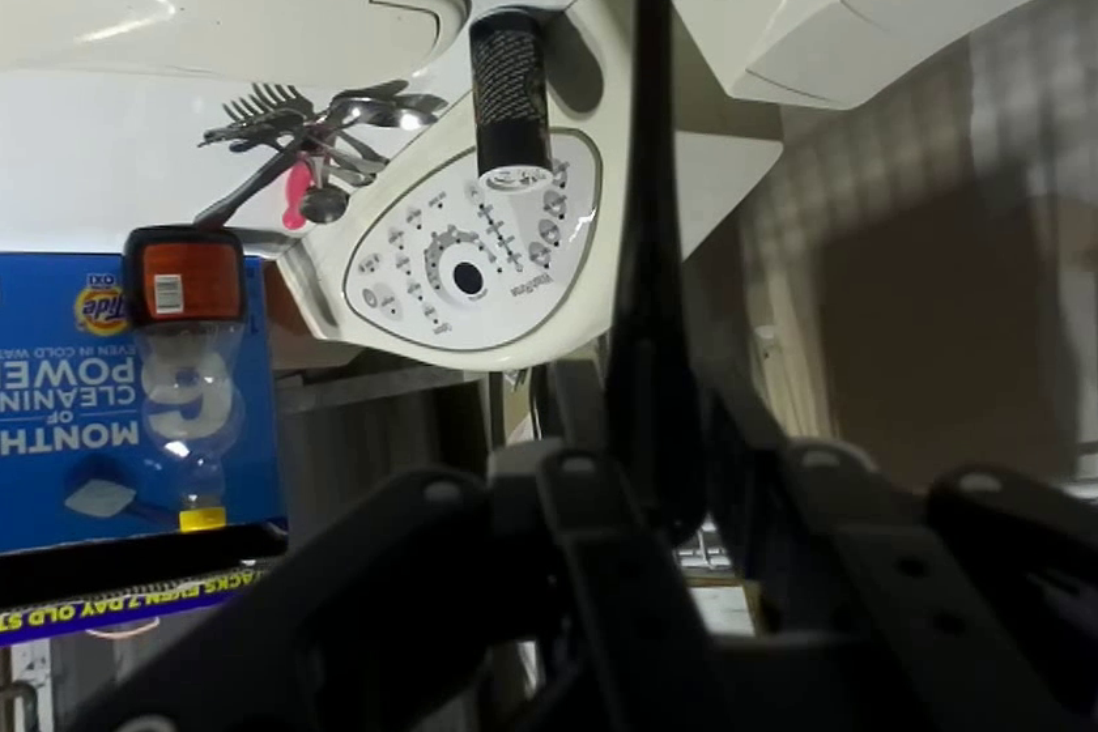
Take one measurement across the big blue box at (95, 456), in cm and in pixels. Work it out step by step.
True span ≈ 29.2 cm
Opposite edges: (92, 255), (98, 625)
Span in pixels = √((98 - 92)² + (625 - 255)²) = 370 px
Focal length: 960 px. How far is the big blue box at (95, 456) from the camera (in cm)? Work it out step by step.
Distance from the camera = focal length × true span / span in pixels = 960 × 29.2 / 370 = 75.8 cm
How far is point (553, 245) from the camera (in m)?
0.61
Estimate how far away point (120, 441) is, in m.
0.76
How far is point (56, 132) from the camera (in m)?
0.58
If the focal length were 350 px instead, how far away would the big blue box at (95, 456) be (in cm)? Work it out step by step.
Distance from the camera = focal length × true span / span in pixels = 350 × 29.2 / 370 = 27.6 cm
